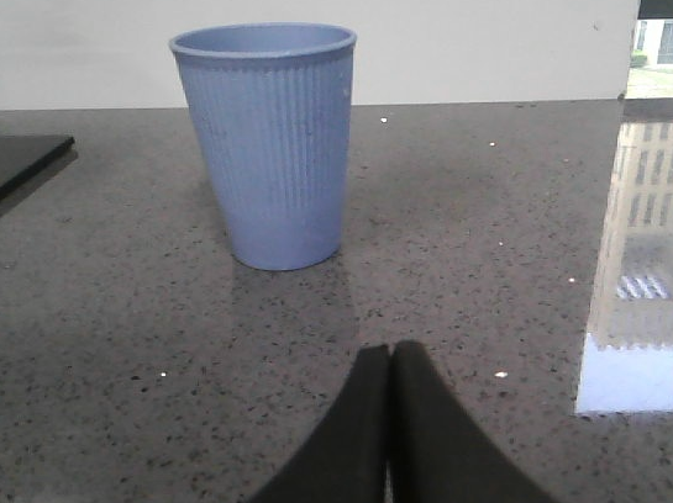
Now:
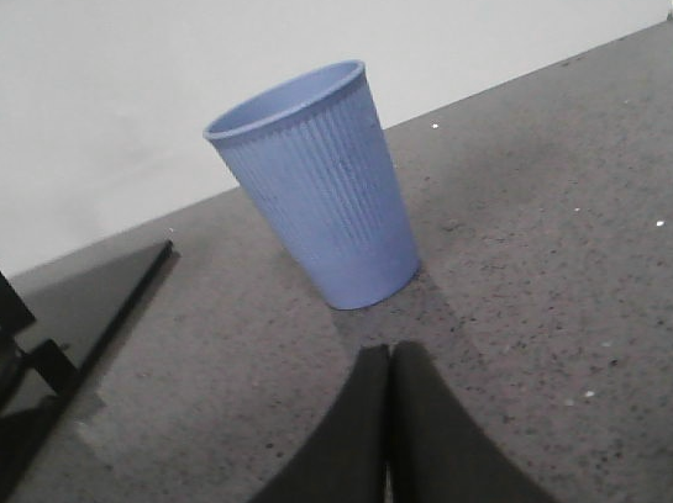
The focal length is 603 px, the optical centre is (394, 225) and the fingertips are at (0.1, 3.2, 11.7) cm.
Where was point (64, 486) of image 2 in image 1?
out of view
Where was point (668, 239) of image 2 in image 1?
[576, 297]
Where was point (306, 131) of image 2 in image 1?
[282, 80]
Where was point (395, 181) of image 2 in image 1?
[345, 160]
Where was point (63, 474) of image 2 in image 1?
out of view
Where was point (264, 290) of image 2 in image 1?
[167, 221]
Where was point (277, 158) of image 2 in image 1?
[241, 95]
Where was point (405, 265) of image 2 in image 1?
[327, 243]
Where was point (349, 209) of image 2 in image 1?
[295, 171]
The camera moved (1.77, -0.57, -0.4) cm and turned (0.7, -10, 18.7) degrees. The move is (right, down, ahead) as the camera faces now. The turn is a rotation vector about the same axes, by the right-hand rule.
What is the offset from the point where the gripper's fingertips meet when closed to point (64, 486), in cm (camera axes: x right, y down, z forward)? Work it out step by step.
Match in image 1: out of view, so can't triangulate
Estimated depth ≈ 27.4 cm
Right of the camera ≈ -14.8 cm
Down from the camera ≈ 11.8 cm
Offset = (right, down, depth) - fingertips = (-14.8, 11.8, 27.4) - (0.1, 3.2, 11.7) = (-14.9, 8.6, 15.7) cm
Between the fingers? no
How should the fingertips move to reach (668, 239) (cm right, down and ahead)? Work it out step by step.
Match in image 1: (576, 297)
Lens distortion: small
Without the rotation = (576, 297) rotated by (-0.7, 10, -18.7) degrees = (713, 225)
Parallax in x = 713 - 668 = 45 px
Pixels from centre = 713 - 394 = 319 px
Depth = (focal length * move right - pixels from centre * move ahead) / parallax = (603 * 1.77 - 319 * (-0.4)) / 45 = (1067.31 - (-127.6)) / 45 = 1194.91 / 45 = 26.6 cm
Right of the camera = (x - centre x) * depth / focal length = (668 - 394) * 26.6 / 603 = 12.1 cm
Down from the camera = (y - centre y) * depth / focal length = (239 - 225) * 26.6 / 603 = 0.6 cm
Offset = (right, down, depth) - fingertips = (12.1, 0.6, 26.6) - (0.1, 3.2, 11.7) = (12.0, -2.6, 14.9) cm
Between the fingers? no
